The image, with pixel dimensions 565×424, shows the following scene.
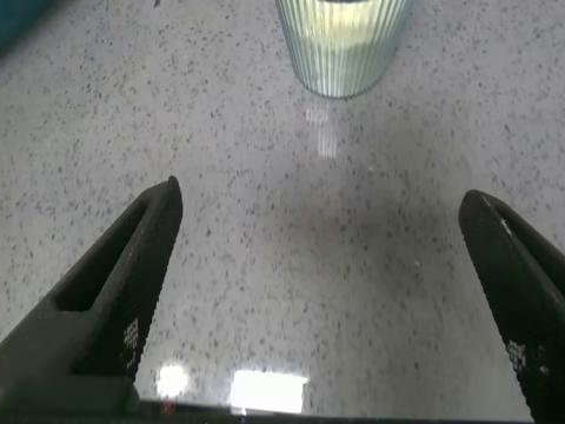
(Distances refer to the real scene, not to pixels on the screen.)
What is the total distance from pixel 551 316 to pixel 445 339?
0.179m

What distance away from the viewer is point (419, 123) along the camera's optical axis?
0.875ft

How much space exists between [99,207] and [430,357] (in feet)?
0.817

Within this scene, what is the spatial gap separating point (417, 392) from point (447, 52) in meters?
0.234

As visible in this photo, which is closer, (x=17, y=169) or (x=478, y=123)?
(x=478, y=123)

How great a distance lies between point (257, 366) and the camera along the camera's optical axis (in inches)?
9.71

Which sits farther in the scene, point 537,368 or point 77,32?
point 77,32

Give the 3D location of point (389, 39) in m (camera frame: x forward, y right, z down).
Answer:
(0.219, 0.061, -0.099)

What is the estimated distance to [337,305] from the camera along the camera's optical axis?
0.815 feet

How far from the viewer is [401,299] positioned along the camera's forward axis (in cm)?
24.5

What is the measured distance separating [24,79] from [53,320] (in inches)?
12.46

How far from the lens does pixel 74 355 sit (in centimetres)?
6.4

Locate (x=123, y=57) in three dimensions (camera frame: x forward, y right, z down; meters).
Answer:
(0.303, -0.125, -0.122)

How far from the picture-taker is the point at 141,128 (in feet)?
0.948

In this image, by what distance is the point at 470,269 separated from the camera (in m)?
0.244

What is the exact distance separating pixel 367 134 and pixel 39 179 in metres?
0.246

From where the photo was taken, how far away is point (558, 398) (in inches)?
2.86

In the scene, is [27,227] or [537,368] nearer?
[537,368]

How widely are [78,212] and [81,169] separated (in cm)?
3.3

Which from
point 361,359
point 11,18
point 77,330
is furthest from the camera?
point 11,18

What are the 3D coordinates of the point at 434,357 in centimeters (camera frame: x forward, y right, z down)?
(23.6, 9.6, 9.1)

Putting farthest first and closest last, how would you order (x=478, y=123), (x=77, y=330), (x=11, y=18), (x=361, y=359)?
(x=11, y=18) → (x=478, y=123) → (x=361, y=359) → (x=77, y=330)

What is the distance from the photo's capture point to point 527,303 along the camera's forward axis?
83 millimetres
